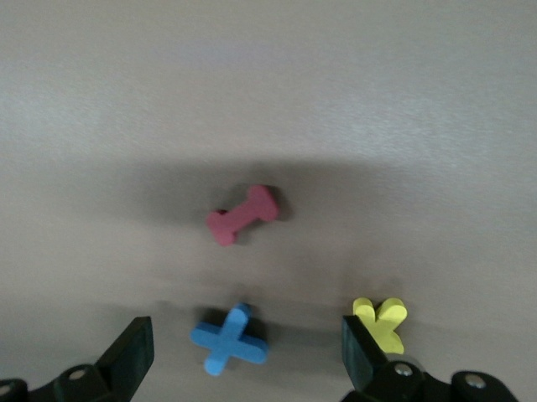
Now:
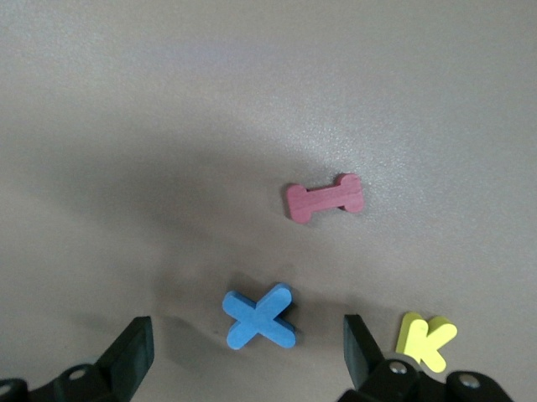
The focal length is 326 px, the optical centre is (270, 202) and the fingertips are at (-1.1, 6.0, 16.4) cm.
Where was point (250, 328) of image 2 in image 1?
[221, 353]
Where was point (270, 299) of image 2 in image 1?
[229, 322]
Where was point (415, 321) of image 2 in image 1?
[361, 306]
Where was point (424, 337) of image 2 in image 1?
[373, 322]
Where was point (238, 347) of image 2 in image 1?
[218, 372]
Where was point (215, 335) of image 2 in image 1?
[194, 367]
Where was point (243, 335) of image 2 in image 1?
[218, 361]
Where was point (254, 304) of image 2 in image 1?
[217, 331]
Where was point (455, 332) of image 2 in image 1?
[405, 313]
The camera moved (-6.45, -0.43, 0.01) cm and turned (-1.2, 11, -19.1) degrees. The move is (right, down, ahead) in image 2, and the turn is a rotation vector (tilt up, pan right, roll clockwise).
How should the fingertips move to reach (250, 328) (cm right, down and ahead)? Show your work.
Match in image 1: (221, 353)
Lens distortion: small
With the camera's turn undone = (221, 353) rotated by (1.2, -11, 19.1) degrees = (107, 318)
Shift in x = 107 - 250 = -143 px
Pixels from centre = 107 - 270 = -163 px
Depth = (focal length * move right - pixels from centre * move ahead) / shift = (326 * (-6.45) - (-163) * 0.01) / (-143) = (-2102.7 - (-1.63)) / (-143) = -2101.07 / (-143) = 14.7 cm
Right of the camera = (x - centre x) * depth / focal length = (250 - 270) * 14.7 / 326 = -0.9 cm
Down from the camera = (y - centre y) * depth / focal length = (328 - 202) * 14.7 / 326 = 5.7 cm
From the fingertips = (right, down, depth) - fingertips = (-0.9, 5.7, 14.7) - (-1.1, 6.0, 16.4) = (0.2, -0.3, -1.7) cm
If I closed now, would that point be between the fingertips? yes
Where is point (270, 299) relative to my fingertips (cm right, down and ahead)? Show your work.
Match in image 1: (229, 322)
Lens distortion: small
With the camera's turn undone = (229, 322) rotated by (1.2, -11, 19.1) degrees = (126, 289)
Shift in x = 126 - 270 = -144 px
Pixels from centre = 126 - 270 = -144 px
Depth = (focal length * move right - pixels from centre * move ahead) / shift = (326 * (-6.45) - (-144) * 0.01) / (-144) = (-2102.7 - (-1.44)) / (-144) = -2101.26 / (-144) = 14.6 cm
Right of the camera = (x - centre x) * depth / focal length = (270 - 270) * 14.6 / 326 = 0.0 cm
Down from the camera = (y - centre y) * depth / focal length = (299 - 202) * 14.6 / 326 = 4.3 cm
From the fingertips = (right, down, depth) - fingertips = (0.0, 4.3, 14.6) - (-1.1, 6.0, 16.4) = (1.1, -1.7, -1.8) cm
If I closed now, would that point be between the fingertips? maybe
